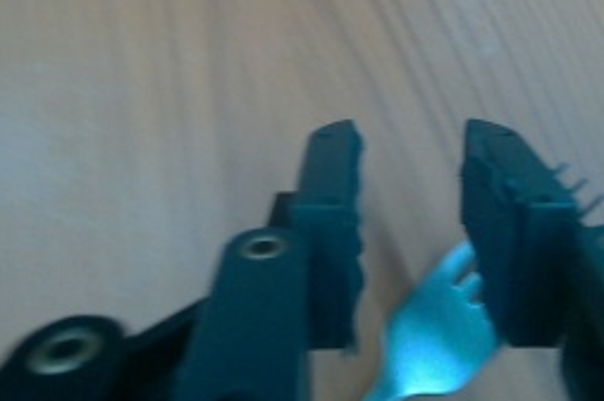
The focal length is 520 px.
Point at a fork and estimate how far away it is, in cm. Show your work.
Location: (440, 332)
Edge pixels: (394, 316), (468, 381)
Apparent size = sqrt((468 - 394)^2 + (381 - 316)^2) = 98 px
True size: about 2.2 cm
Distance from the camera = focal length * true size / apparent size = 520 * 2.2 / 98 = 11.7 cm
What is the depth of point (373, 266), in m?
0.136
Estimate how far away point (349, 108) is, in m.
0.153
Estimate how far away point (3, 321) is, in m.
0.126
